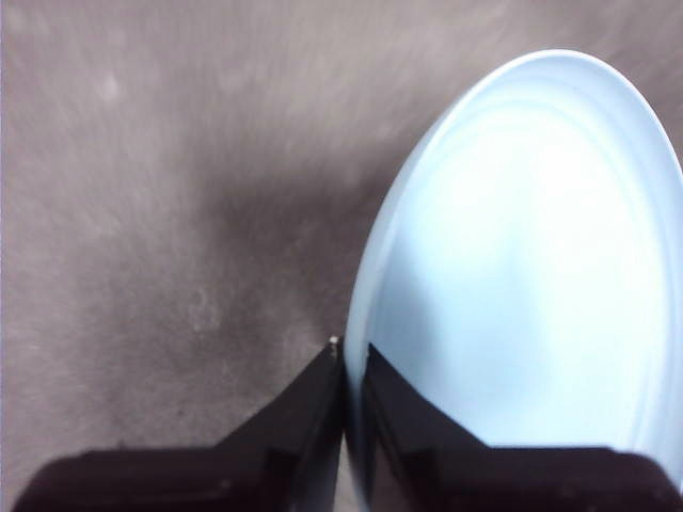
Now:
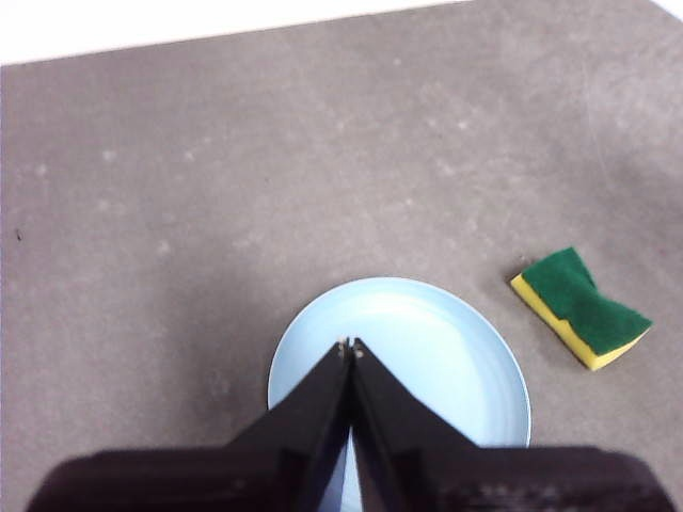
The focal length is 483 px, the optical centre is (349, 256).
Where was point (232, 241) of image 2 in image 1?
[219, 77]
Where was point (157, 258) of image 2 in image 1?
[103, 107]
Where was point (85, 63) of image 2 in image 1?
out of view
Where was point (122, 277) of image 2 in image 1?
[50, 139]
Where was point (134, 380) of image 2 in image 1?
[76, 305]
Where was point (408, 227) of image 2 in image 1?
[503, 51]
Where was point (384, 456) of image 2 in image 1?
on the gripper
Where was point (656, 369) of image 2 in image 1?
out of view
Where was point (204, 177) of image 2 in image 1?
out of view
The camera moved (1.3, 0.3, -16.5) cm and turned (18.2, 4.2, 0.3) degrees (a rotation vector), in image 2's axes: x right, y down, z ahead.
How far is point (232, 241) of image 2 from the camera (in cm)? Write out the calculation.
In image 1: (219, 77)
Lens distortion: small
Without the rotation = (219, 77) rotated by (-18.2, -4.2, -0.3) degrees = (189, 237)
Shift in x = 189 − 232 = -43 px
Pixels from centre = 189 − 349 = -160 px
Depth = (focal length × move right − pixels from centre × move ahead) ÷ shift = (483 × 1.3 − (-160) × (-16.5)) ÷ (-43) = (627.9 − 2640) ÷ (-43) = -2012.1 ÷ (-43) = 46.8 cm
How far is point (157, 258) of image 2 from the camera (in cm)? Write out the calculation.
In image 1: (103, 107)
Lens distortion: small
Without the rotation = (103, 107) rotated by (-18.2, -4.2, -0.3) degrees = (69, 264)
Shift in x = 69 − 157 = -88 px
Pixels from centre = 69 − 349 = -280 px
Depth = (focal length × move right − pixels from centre × move ahead) ÷ shift = (483 × 1.3 − (-280) × (-16.5)) ÷ (-88) = (627.9 − 4620) ÷ (-88) = -3992.1 ÷ (-88) = 45.4 cm
